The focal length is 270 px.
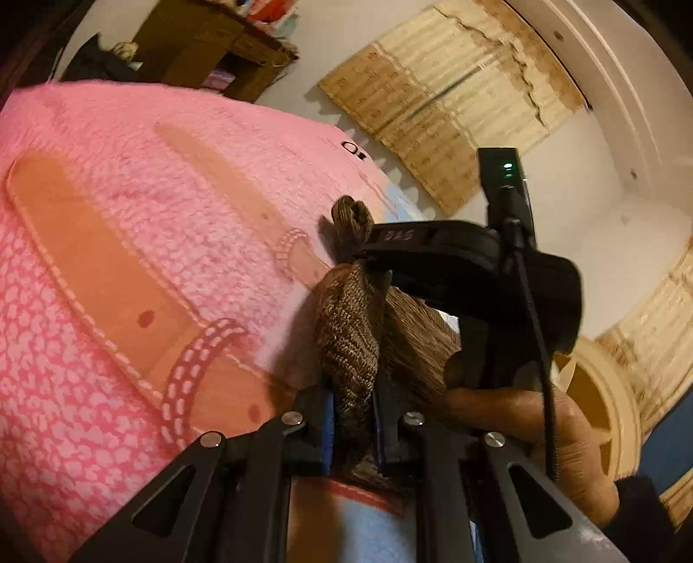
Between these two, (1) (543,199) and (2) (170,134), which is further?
(1) (543,199)

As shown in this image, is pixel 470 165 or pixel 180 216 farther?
pixel 470 165

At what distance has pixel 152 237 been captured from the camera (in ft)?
0.270

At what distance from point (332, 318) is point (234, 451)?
59 mm

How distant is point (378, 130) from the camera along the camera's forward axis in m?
1.590

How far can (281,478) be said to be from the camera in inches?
2.02

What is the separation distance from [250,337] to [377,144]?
197.5 centimetres

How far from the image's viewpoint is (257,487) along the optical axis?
0.150 feet

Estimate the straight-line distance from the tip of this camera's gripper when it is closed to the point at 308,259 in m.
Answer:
0.071

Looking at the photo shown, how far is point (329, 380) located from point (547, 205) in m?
2.393

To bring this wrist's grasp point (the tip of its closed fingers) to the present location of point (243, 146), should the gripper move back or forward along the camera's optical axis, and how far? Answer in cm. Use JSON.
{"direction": "forward", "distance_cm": 5.7}

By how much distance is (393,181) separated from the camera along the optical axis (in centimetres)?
184.3

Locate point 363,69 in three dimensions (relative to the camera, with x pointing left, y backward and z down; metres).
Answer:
(-0.101, -1.350, -1.598)

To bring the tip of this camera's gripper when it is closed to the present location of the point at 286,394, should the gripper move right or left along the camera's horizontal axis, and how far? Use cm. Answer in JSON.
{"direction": "left", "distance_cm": 2.4}

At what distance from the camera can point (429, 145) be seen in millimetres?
1601

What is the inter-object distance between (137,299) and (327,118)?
2.044 m

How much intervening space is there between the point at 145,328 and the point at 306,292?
3.45 inches

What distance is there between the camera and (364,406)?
0.091 m

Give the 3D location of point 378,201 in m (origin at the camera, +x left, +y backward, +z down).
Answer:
(-0.055, -0.474, -0.179)

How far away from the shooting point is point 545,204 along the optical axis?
1.646 metres

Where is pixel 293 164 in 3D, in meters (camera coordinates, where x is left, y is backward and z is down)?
(0.057, -0.249, -0.139)

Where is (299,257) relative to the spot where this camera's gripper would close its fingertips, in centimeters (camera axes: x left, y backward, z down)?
(2.9, -2.7, -5.9)

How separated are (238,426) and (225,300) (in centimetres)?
4.9

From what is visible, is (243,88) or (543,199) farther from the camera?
(543,199)

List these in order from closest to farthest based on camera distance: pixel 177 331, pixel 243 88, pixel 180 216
pixel 177 331
pixel 180 216
pixel 243 88

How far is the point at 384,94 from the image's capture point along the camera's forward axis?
144.0cm

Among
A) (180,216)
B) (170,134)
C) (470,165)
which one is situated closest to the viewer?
(180,216)
